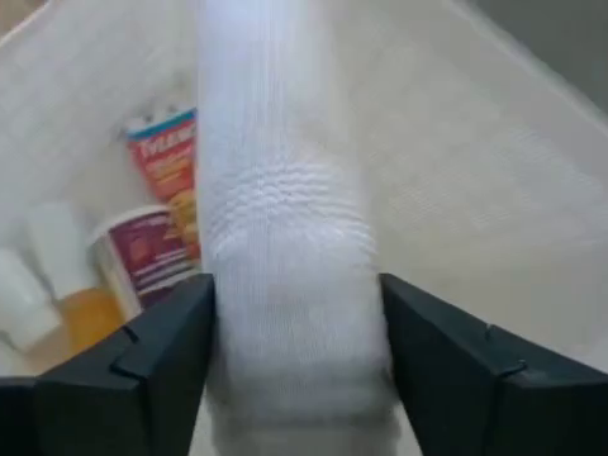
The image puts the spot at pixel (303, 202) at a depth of 101 millimeters.
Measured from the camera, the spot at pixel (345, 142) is 116 millimeters away.
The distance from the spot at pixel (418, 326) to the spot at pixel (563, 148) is 174 millimeters.
